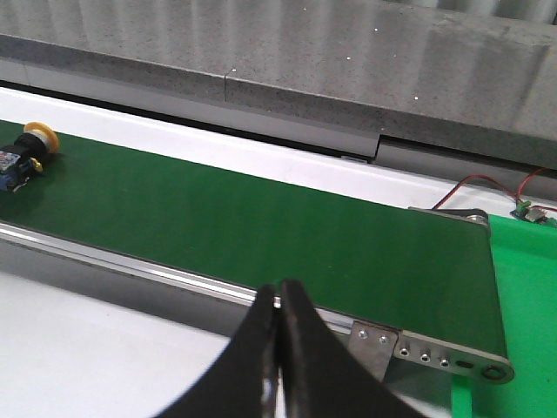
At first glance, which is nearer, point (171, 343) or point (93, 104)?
point (171, 343)

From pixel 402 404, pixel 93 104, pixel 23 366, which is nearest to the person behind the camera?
pixel 402 404

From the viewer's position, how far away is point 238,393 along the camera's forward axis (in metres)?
0.066

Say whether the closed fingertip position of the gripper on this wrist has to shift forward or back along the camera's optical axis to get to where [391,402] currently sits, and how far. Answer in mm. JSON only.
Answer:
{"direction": "back", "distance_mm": 54}

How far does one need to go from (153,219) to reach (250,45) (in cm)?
42.7

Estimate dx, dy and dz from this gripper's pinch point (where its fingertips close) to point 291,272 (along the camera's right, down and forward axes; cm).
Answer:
(1.0, 2.9, 23.8)

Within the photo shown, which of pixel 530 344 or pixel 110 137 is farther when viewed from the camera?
pixel 110 137

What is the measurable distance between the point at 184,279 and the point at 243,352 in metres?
0.282

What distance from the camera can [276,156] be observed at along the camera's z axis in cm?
62.4

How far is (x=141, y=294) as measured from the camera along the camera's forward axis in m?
0.411

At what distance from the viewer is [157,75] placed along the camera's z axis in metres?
0.629

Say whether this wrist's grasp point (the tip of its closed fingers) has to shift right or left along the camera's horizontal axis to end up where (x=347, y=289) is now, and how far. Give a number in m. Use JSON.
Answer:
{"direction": "right", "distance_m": 0.054}

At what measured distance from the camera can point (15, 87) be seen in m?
0.741

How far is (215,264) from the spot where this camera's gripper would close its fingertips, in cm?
24.5

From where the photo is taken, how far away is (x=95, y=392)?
33.7cm

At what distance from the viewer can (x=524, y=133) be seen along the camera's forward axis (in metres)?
0.528

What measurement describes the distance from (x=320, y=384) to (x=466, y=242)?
371mm

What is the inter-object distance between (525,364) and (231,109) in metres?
0.476

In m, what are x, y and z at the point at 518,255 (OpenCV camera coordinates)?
(0.272, 0.063, 0.485)

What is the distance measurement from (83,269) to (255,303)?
15.01 inches

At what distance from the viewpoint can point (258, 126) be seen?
2.123 feet

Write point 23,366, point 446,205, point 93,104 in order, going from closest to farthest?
point 23,366
point 446,205
point 93,104

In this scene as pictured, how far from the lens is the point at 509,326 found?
40.7cm

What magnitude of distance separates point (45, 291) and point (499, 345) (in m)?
0.390

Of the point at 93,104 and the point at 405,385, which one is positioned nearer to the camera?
the point at 405,385

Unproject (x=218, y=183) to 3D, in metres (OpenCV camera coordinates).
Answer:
(-0.059, -0.016, 0.443)

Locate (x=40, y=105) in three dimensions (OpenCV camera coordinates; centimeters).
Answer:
(-37.8, -14.9, 69.4)
